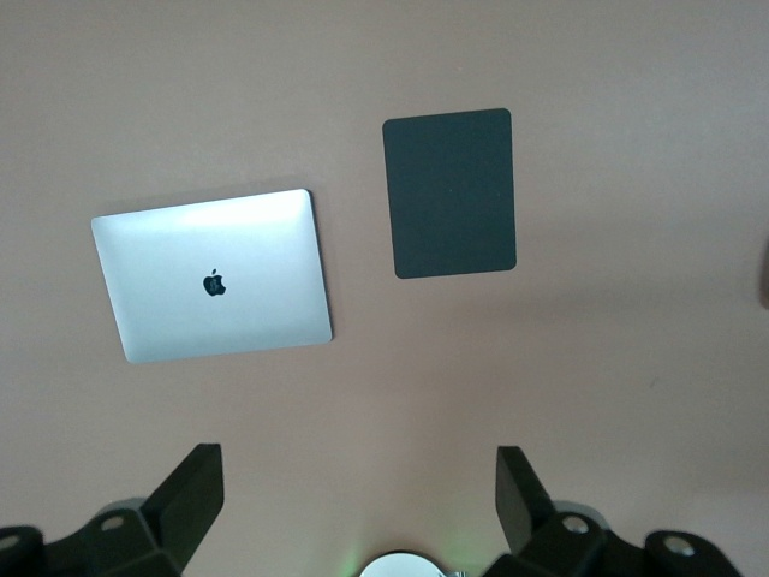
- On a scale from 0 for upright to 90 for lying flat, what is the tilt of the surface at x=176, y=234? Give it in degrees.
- 89°
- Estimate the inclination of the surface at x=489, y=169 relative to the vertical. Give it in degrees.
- 90°
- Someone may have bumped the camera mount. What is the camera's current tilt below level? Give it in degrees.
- 78°
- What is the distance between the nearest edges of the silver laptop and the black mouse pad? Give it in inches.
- 3.9 inches
